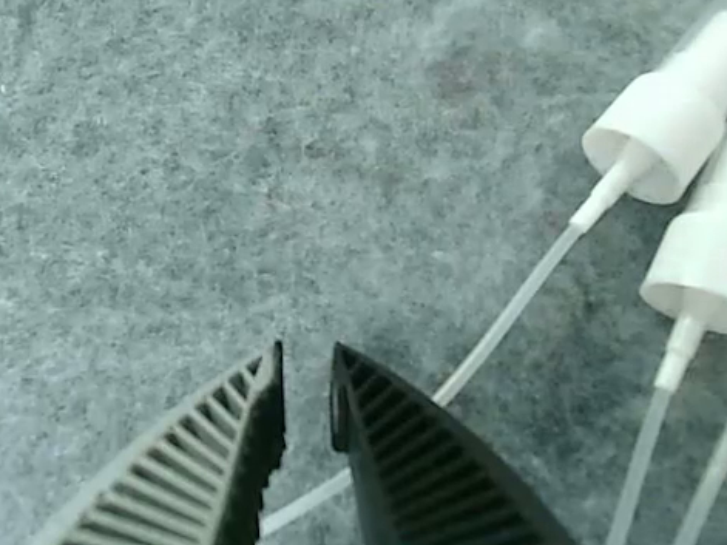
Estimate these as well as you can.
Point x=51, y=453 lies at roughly 0.144 metres from the camera.
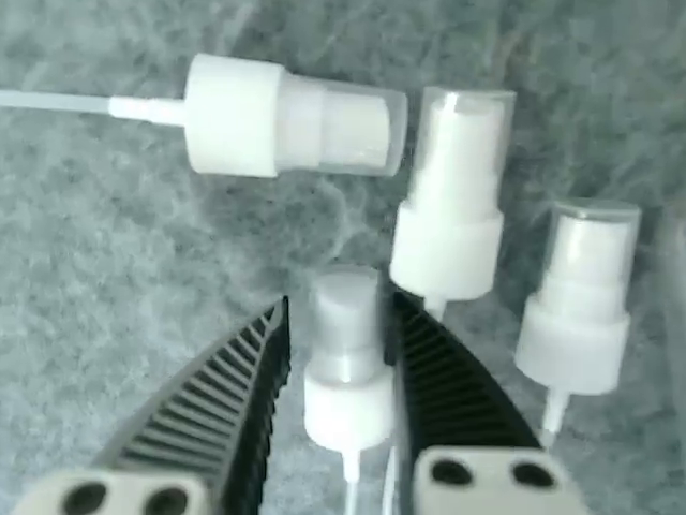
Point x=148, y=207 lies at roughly 0.121 metres from the camera.
